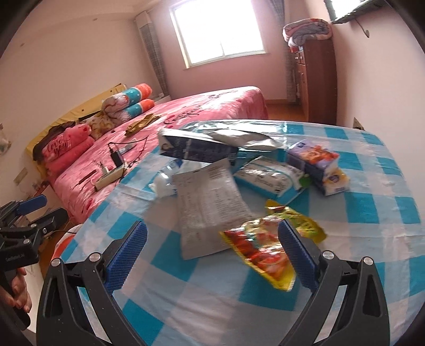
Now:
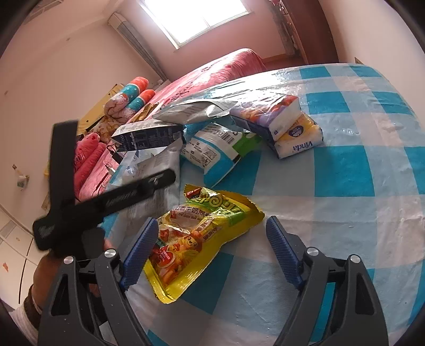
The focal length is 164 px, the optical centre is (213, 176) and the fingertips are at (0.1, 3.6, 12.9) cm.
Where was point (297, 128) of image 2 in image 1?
[335, 176]
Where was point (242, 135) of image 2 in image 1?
[303, 173]
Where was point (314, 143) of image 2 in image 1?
[345, 189]
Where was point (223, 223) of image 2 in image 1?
[309, 235]
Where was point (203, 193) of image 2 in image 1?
[287, 212]
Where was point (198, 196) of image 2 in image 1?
[281, 212]
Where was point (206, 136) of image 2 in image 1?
[273, 166]
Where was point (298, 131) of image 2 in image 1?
[335, 178]
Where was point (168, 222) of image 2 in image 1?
[262, 227]
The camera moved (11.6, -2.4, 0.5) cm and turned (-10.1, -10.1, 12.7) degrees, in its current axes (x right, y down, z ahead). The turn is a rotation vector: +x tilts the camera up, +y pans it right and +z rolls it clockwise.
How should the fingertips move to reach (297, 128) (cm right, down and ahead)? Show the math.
Match in image 1: (335, 176)
Lens distortion: too large to triangulate
Estimated depth ≈ 14.5 cm
Right of the camera ≈ 8.5 cm
Down from the camera ≈ -4.8 cm
From the fingertips = (right, down, depth) - fingertips = (8.5, -4.8, 14.5) - (0.1, 3.6, 12.9) = (8.4, -8.4, 1.6) cm
Between the fingers? no
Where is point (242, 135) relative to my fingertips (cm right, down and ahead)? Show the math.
Match in image 1: (303, 173)
Lens distortion: too large to triangulate
Estimated depth ≈ 16.5 cm
Right of the camera ≈ 2.9 cm
Down from the camera ≈ -4.3 cm
From the fingertips = (right, down, depth) - fingertips = (2.9, -4.3, 16.5) - (0.1, 3.6, 12.9) = (2.8, -7.9, 3.6) cm
Between the fingers? no
